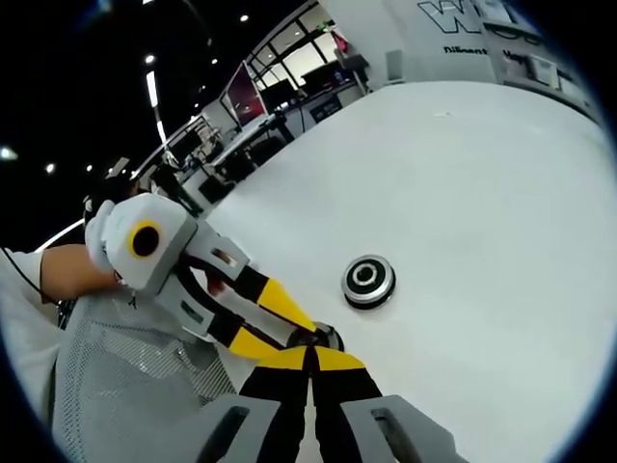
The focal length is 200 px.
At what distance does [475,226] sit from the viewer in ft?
0.47

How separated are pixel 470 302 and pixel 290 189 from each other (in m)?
0.33

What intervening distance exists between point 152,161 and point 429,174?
19.146ft

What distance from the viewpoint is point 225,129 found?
13.809 feet

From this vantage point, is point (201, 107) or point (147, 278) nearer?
point (147, 278)

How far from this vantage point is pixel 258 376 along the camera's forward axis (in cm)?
6.7

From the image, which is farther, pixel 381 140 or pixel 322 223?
pixel 381 140

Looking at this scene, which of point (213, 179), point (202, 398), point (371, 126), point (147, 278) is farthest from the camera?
point (213, 179)

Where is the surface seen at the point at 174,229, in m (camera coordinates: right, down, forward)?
(-0.100, -0.013, 0.126)

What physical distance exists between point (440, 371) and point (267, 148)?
2542mm

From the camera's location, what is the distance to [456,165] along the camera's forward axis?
20.1cm

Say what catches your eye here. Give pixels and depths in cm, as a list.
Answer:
- wheel [327, 336]: 13.5 cm

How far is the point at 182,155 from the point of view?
276.5 cm

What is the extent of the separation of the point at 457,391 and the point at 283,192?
1.238 feet

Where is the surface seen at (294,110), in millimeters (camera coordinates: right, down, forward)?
(-167, -1369, 1718)

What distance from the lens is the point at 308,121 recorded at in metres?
1.77

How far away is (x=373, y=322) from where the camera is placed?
0.14 meters

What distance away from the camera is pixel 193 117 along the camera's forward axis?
3.72 m
